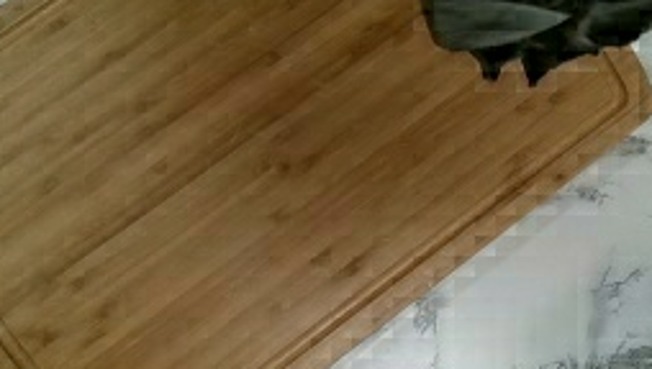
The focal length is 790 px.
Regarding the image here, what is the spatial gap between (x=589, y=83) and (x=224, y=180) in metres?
0.226

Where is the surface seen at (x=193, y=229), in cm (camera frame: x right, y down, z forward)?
(-7.7, 2.6, 46.9)

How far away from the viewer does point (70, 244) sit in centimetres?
47.3

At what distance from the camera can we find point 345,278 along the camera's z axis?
0.459 m

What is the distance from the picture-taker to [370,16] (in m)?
0.488

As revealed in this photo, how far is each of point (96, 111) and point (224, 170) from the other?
0.282 feet

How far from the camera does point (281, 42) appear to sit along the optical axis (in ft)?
1.601

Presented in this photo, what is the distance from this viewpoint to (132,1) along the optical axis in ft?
1.636

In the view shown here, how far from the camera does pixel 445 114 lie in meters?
0.473

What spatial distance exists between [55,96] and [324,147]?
0.542 feet

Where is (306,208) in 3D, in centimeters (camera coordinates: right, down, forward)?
(-1.1, 1.4, 46.7)

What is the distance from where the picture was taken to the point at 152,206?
1.553ft

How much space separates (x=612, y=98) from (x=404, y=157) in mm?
131

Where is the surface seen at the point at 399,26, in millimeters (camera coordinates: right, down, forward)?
(45, -97, 485)

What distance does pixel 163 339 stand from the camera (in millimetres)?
460

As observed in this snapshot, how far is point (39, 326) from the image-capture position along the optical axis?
466 millimetres

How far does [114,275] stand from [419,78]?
0.705ft

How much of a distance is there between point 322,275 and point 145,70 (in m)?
0.165
